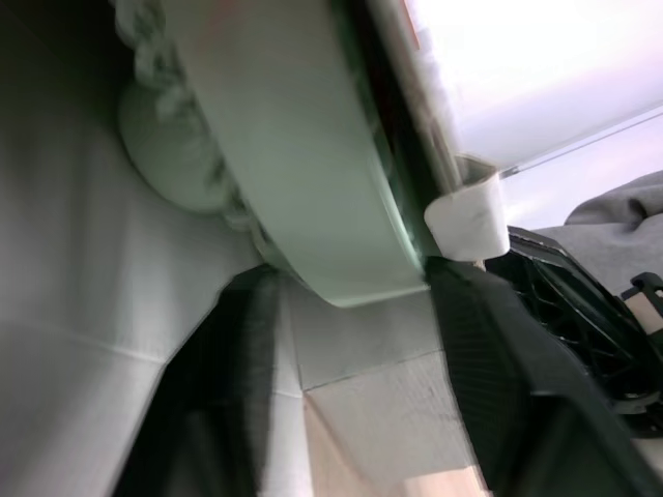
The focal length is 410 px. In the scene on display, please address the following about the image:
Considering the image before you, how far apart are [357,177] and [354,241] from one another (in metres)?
0.015

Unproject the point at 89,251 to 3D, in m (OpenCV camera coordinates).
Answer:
(-0.056, 0.000, 0.094)

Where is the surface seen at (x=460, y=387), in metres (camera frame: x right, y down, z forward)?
(0.025, 0.026, 0.078)

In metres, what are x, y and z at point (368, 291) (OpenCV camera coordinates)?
(0.009, 0.010, 0.099)

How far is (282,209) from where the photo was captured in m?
0.079

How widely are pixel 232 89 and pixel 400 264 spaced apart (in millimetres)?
48

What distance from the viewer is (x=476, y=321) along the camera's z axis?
70 millimetres

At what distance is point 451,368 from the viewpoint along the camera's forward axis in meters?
0.081

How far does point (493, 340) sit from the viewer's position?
0.065 m

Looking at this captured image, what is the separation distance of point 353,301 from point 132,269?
0.187 feet

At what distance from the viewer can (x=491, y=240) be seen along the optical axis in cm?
8.9

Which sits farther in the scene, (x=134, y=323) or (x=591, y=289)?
(x=591, y=289)

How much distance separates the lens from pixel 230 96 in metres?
0.070

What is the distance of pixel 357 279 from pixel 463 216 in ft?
0.085

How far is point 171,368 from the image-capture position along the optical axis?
67 mm

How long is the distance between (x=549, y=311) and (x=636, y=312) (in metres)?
0.033

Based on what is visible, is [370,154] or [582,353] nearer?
[370,154]

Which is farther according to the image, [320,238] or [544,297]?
[544,297]

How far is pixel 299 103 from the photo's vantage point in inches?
2.72

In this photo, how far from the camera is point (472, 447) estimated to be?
74 millimetres

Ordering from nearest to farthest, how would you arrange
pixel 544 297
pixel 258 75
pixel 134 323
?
pixel 258 75 → pixel 134 323 → pixel 544 297

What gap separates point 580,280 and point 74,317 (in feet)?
0.494

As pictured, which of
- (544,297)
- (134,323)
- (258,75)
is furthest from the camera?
(544,297)
